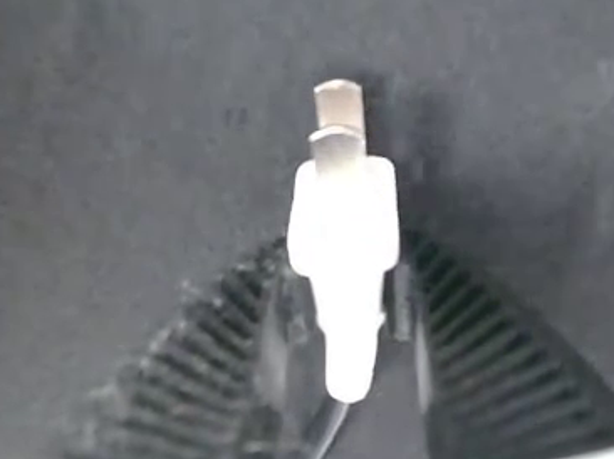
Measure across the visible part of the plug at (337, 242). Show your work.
Actual span ≈ 1.6 cm
Endpoints: (287, 242), (398, 242)
Span in pixels = 398 - 287 = 111 px
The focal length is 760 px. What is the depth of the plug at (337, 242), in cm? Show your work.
Depth = focal length · actual span / span in pixels = 760 · 1.6 / 111 = 11.0 cm
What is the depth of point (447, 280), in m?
0.11
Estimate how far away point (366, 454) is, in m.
0.14
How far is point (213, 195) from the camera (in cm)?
11.8
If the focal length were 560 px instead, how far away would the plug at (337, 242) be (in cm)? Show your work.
Depth = focal length · actual span / span in pixels = 560 · 1.6 / 111 = 8.1 cm
